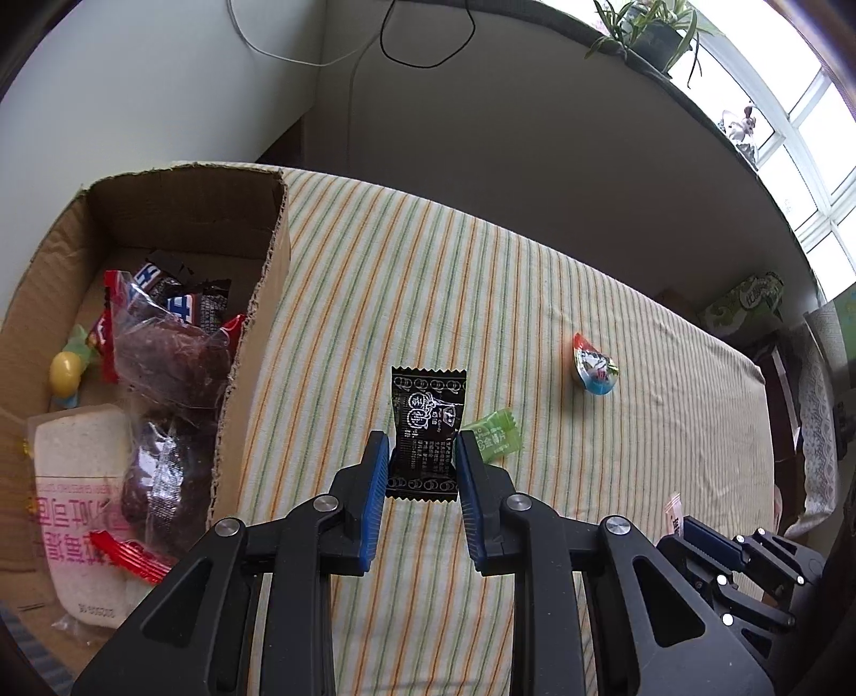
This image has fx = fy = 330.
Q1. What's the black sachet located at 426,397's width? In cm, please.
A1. 2.1cm.

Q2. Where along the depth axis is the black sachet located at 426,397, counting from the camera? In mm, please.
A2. 117mm.

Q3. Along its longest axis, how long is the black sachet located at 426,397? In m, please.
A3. 0.047m.

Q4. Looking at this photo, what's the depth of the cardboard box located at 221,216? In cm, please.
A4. 15.0cm.

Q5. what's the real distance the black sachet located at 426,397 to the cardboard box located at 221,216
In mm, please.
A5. 153mm.

